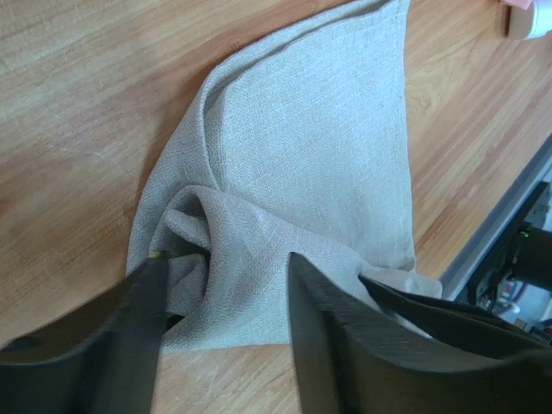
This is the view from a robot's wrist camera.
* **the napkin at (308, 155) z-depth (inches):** 8.5
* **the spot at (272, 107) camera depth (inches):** 7.5
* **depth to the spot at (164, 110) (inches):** 6.0
